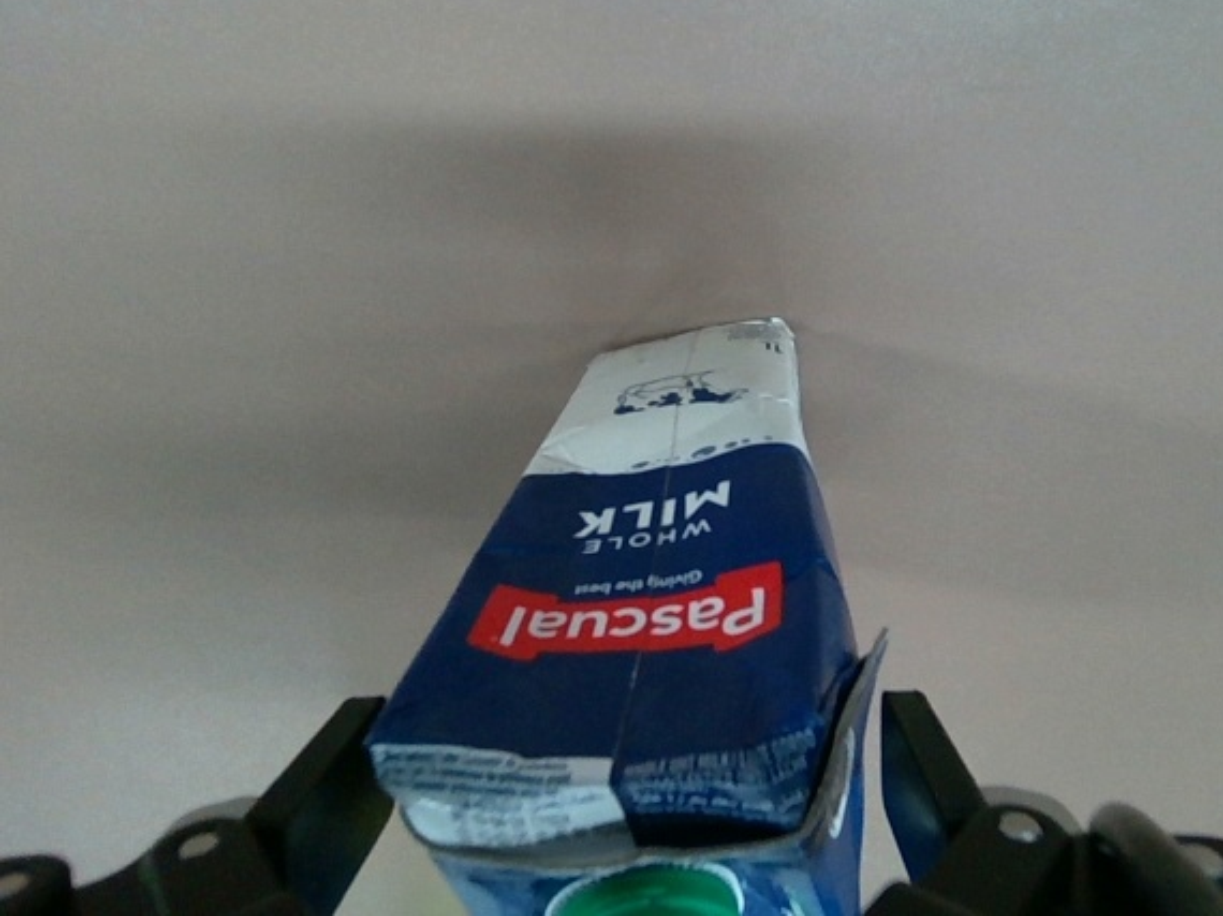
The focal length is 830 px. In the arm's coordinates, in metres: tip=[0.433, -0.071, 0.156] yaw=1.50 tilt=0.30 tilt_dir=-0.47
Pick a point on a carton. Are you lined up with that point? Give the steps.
Carton: pixel (644, 616)
Spot straight below the gripper: (708, 405)
Error right in the picture ≈ 0.005 m (measured parallel to the ground, though from here the point appears left of the landing spot)
Error up in the picture ≈ 0.030 m (measured parallel to the ground, though from here the point appears below the landing spot)
Picture right, in the arm's axes = (cos(yaw), sin(yaw)) = (cos(1.50), sin(1.50)) = (0.071, 0.997)
Picture up, in the arm's axes = (-sin(yaw), cos(yaw)) = (-0.997, 0.071)
Move = error right × picture right + error up × picture up = 0.005 × (0.071, 0.997) + 0.030 × (-0.997, 0.071) = (-0.030, 0.007) m
Target = tip + move = (0.433, -0.071) + (-0.030, 0.007) = (0.403, -0.064) m
Length of the move = √((-0.030)² + 0.007²) = 0.031 m
Lined up (within 0.02 m)? 0.031 ≥ 0.02, so no
